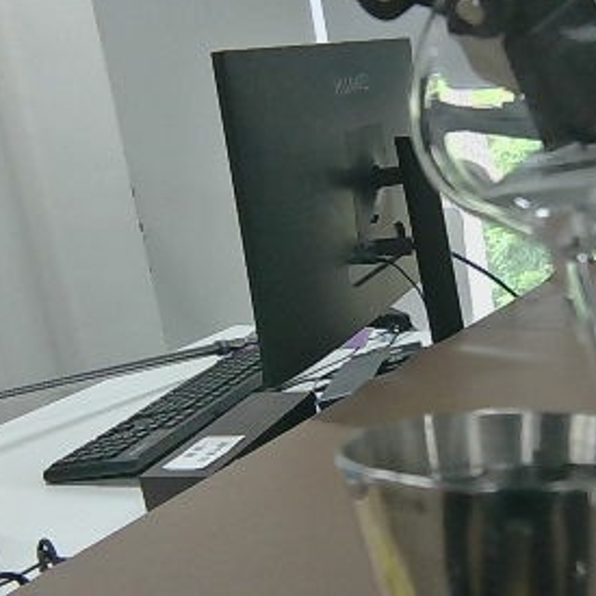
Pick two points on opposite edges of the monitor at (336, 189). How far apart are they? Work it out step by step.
Real size ≈ 31.2 cm
Opposite edges: (313, 46), (359, 329)
Apparent size = √((359 - 313)² + (329 - 46)²) = 287 px
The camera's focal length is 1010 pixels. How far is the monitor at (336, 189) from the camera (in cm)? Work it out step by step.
Depth = focal length × real size / apparent size = 1010 × 31.2 / 287 = 109.8 cm
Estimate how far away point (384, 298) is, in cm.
121.3
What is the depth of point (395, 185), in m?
1.265
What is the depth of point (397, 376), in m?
1.042
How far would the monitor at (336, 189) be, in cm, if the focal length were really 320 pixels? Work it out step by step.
Depth = focal length × real size / apparent size = 320 × 31.2 / 287 = 34.8 cm
